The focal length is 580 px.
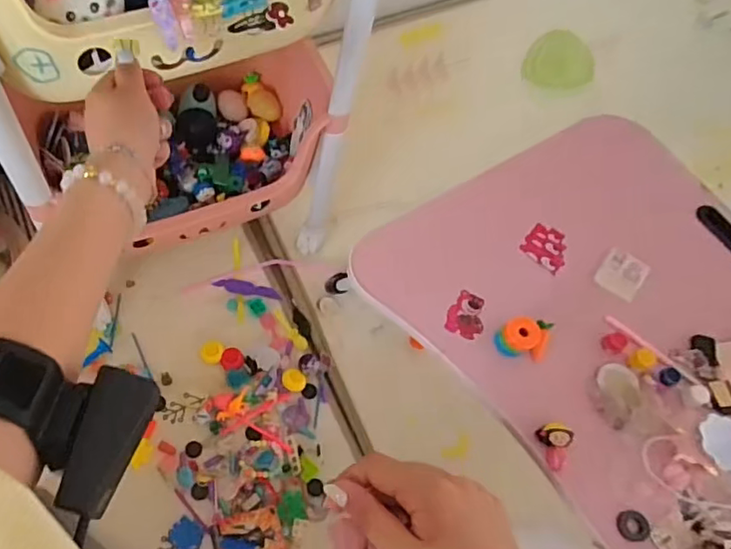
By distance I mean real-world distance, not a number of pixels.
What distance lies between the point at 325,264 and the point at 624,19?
32.92 inches

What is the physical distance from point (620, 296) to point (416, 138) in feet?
1.854

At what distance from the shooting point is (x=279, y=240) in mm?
875

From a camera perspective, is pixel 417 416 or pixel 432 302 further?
pixel 417 416

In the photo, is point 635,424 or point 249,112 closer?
point 635,424

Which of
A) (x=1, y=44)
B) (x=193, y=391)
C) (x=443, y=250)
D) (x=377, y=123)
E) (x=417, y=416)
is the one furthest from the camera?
(x=377, y=123)

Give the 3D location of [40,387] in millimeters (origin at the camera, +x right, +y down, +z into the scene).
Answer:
(-150, 52, 245)

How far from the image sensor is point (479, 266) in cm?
62.4

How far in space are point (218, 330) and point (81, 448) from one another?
54.6cm

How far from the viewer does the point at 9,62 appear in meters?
0.420

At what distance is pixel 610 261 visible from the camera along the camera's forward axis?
2.142 feet

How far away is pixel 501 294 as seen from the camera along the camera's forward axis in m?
0.610

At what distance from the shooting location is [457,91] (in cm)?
111.2

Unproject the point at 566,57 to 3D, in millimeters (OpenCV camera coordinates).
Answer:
(342, -385, 1147)

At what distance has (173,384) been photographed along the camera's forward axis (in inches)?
29.67

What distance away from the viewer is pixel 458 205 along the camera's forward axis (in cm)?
64.6

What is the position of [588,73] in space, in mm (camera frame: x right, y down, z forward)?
(380, -355, 1153)

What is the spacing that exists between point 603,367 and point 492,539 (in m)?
0.315

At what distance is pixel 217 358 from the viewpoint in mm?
776

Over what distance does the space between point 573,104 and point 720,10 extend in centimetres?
34.7

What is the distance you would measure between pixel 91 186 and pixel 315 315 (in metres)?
0.526

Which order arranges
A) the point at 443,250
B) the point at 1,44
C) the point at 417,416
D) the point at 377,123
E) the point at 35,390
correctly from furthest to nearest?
1. the point at 377,123
2. the point at 417,416
3. the point at 443,250
4. the point at 1,44
5. the point at 35,390

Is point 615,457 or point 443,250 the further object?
point 443,250
